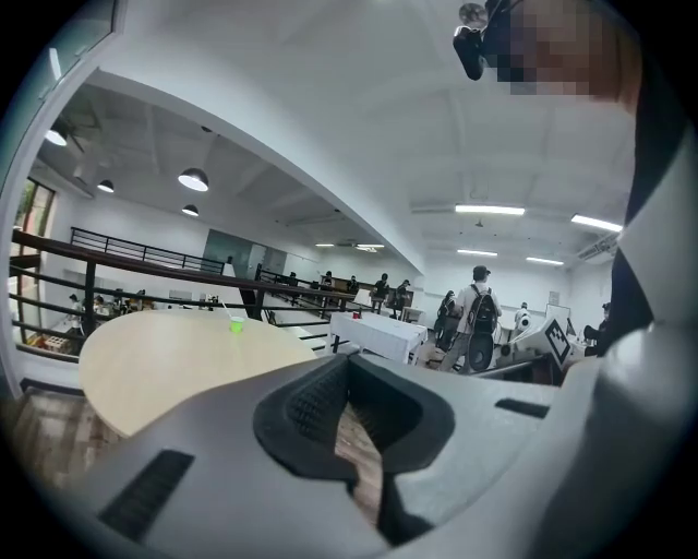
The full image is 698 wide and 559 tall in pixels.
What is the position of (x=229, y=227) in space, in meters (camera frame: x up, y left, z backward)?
(2.007, 4.813, -5.696)

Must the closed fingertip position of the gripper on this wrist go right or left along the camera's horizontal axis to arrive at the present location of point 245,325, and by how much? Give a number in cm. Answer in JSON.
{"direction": "left", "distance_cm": 65.8}

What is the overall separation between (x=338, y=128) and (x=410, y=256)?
374.8 cm

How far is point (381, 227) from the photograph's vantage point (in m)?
3.039

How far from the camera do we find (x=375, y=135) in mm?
2346

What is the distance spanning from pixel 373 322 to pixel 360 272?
521.4 centimetres

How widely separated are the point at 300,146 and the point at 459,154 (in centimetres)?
271.7

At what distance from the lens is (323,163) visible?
1.767m

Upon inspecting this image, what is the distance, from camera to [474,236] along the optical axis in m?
4.642

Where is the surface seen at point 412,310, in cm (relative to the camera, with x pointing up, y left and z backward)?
(-134.0, -256.9, -626.5)

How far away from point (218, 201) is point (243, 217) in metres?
1.213

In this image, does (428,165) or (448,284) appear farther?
(448,284)

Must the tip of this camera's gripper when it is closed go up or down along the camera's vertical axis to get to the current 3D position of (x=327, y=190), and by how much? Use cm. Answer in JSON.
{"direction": "up", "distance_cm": 111.4}

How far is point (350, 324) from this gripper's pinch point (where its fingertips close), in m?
1.855

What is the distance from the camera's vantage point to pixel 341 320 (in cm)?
197.8

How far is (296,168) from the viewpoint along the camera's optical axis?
1.506m

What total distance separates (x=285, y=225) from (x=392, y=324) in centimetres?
690.0

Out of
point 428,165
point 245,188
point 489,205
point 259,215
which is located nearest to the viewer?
point 489,205

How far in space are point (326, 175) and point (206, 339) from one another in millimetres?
1998

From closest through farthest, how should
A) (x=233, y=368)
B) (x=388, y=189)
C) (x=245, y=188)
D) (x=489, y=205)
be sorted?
(x=233, y=368) < (x=489, y=205) < (x=388, y=189) < (x=245, y=188)

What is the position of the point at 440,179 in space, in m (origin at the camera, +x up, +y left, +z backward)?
(2.100, -1.970, -2.979)

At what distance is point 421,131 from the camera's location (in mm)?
2029

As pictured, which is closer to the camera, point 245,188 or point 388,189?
point 388,189

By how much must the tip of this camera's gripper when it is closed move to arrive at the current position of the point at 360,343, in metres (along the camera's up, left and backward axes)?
(-0.690, -0.126, -1.659)

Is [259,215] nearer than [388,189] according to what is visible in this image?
No

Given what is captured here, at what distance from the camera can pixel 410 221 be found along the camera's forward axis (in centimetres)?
457.7

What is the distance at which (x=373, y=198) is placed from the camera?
9.164 feet
